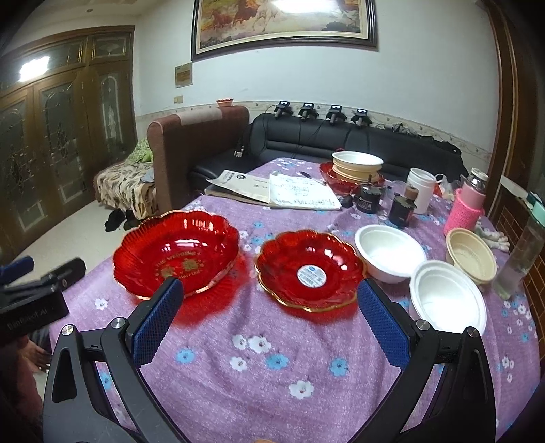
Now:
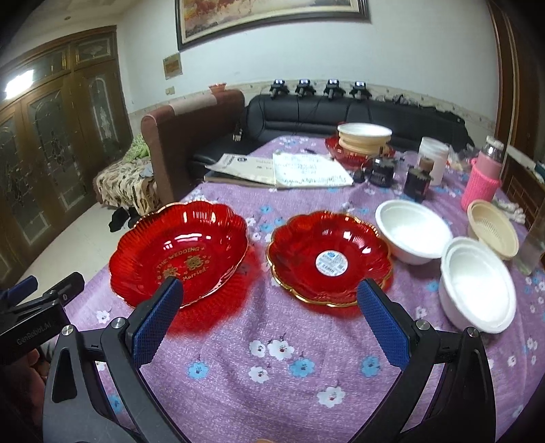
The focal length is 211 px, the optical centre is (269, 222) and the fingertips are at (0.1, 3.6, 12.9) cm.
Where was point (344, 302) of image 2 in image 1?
[320, 308]
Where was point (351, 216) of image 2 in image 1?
[333, 237]
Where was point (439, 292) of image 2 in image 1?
[409, 308]
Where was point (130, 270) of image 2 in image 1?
[131, 265]
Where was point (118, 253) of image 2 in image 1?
[121, 248]
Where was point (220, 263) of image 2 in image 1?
[213, 268]
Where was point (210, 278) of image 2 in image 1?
[203, 279]
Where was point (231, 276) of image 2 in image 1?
[222, 279]
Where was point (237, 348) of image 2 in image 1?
[222, 339]
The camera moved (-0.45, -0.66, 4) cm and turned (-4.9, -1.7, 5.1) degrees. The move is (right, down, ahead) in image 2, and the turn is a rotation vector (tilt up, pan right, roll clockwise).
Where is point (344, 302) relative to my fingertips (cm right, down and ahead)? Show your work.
Match in image 1: (320, 308)
Lens distortion: large, but it has little effect on this depth
Corrected for the turn = (320, 308) rotated by (4.9, 1.7, -5.1) degrees = (332, 283)
Parallax in y = 283 - 302 = -19 px
Pixels from centre = 283 - 222 = 61 px
Depth = (focal length * move down - pixels from centre * move ahead) / parallax = (211 * (-0.66) - 61 * 4) / (-19) = (-139.26 - 244) / (-19) = -383.26 / (-19) = 20.2 cm
Right of the camera ≈ 7.9 cm
Down from the camera ≈ 8.5 cm
From the fingertips = (right, down, depth) - fingertips = (7.9, 8.5, 20.2) - (0.1, 3.6, 12.9) = (7.8, 4.9, 7.3) cm
Is that point where the fingertips would close? no
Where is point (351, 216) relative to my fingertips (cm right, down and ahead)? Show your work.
Match in image 1: (333, 237)
Lens distortion: too large to triangulate
Depth ≈ 29.9 cm
Right of the camera ≈ 12.2 cm
Down from the camera ≈ -0.9 cm
From the fingertips = (right, down, depth) - fingertips = (12.2, -0.9, 29.9) - (0.1, 3.6, 12.9) = (12.1, -4.5, 17.0) cm
Is that point where the fingertips would close? no
